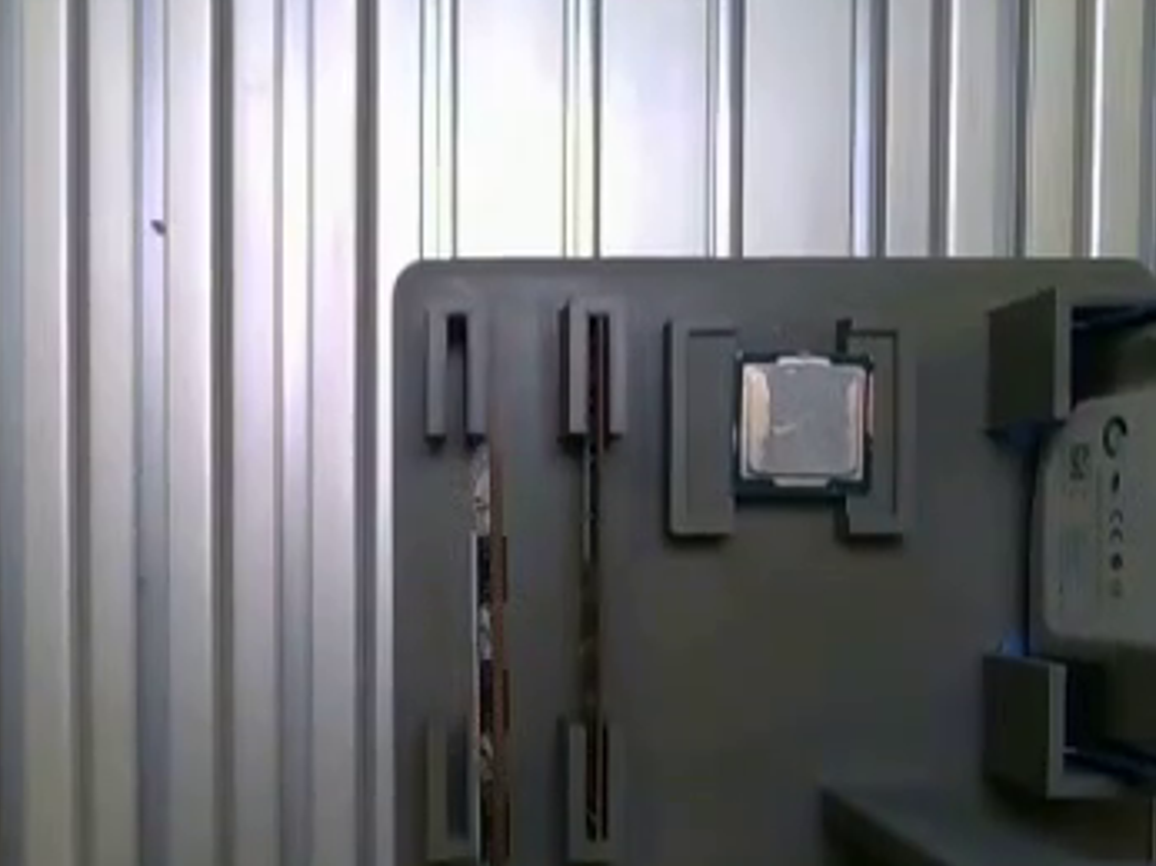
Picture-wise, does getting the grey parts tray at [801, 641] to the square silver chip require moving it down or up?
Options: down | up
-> up
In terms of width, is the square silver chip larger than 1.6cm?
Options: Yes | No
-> Yes
